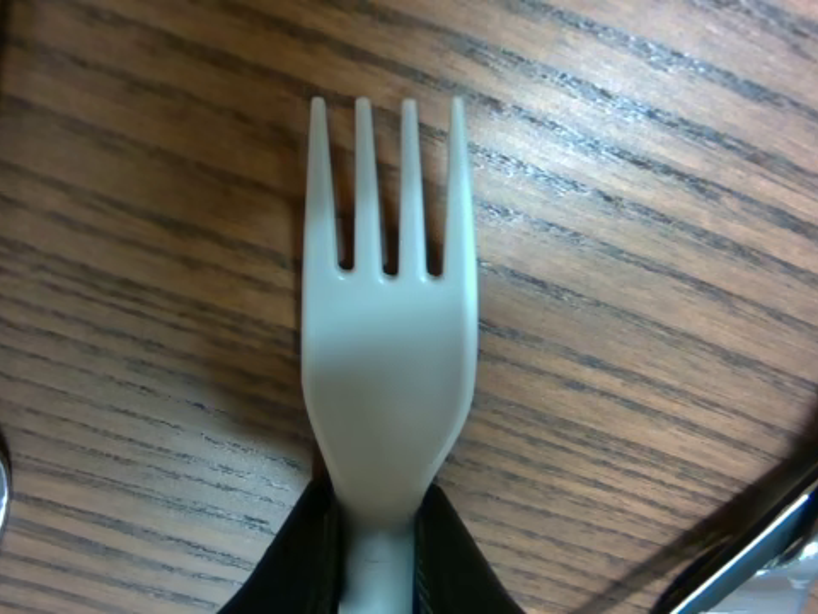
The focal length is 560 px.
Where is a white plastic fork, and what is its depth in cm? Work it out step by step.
Location: (387, 323)
Endpoints: (302, 356), (476, 356)
Span in the image = 476 − 302 = 174 px
Physical span ≈ 2.6 cm
Distance = focal length × physical span ÷ span in the image = 560 × 2.6 ÷ 174 = 8.4 cm
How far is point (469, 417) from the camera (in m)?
0.091
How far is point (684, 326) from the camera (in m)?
0.086
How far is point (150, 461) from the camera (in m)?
0.093
